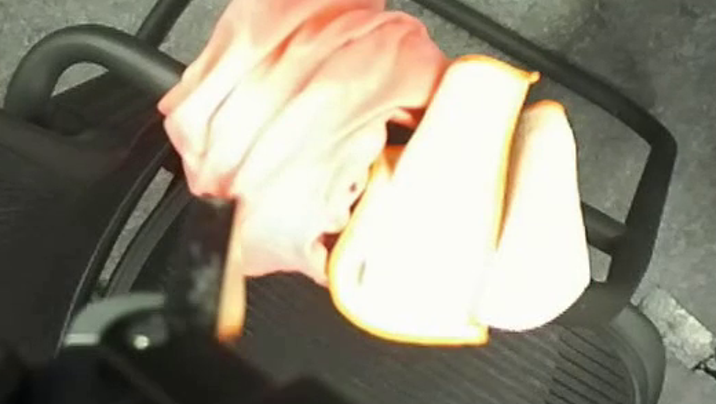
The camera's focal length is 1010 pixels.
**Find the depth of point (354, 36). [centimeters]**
58.0 centimeters

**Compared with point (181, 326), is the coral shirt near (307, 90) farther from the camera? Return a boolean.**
true

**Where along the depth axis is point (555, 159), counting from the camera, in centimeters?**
61.8 centimeters

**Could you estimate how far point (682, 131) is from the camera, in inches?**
46.3 inches

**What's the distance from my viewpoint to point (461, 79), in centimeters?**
58.3 centimeters

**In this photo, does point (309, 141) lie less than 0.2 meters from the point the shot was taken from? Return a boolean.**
false

